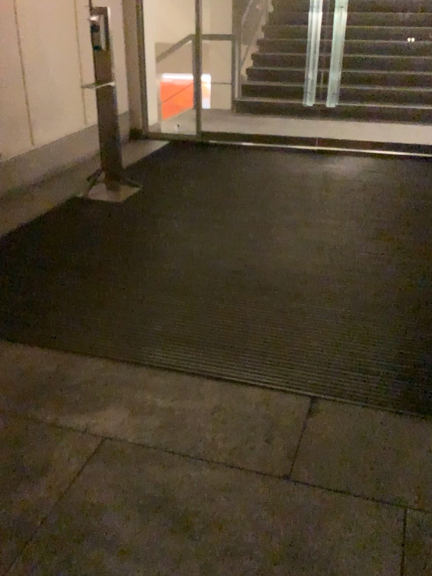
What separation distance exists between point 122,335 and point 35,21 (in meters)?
3.20

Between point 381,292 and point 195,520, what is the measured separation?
186 centimetres

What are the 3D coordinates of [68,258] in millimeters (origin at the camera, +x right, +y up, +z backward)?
(-901, 178, -3686)

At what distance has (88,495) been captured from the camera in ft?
6.24

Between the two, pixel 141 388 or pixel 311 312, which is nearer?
pixel 141 388

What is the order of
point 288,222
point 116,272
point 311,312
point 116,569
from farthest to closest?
point 288,222
point 116,272
point 311,312
point 116,569

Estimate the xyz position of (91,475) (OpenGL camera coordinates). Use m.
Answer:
(-0.41, -0.62, -1.98)

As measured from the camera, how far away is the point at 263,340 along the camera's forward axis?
9.20 ft

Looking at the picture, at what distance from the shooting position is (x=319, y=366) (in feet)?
8.56

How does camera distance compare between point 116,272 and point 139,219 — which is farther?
point 139,219

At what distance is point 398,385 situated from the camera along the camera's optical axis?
2.48 meters

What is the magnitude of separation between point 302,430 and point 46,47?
13.5ft

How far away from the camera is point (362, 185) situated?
5034mm

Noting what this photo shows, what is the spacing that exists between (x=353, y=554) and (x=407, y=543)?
17 cm

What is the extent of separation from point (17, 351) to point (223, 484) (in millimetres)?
1225

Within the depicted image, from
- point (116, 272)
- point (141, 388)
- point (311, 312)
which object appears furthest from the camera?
point (116, 272)

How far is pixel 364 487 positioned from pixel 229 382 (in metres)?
0.73

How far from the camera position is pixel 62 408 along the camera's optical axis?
2.32 meters

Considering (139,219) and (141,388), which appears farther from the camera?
(139,219)

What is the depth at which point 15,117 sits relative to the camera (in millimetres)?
4734

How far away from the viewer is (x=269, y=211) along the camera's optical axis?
4471 millimetres

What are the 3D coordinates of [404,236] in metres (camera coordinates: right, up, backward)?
(1.24, 0.34, -4.01)

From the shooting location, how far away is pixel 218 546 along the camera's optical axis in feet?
5.69
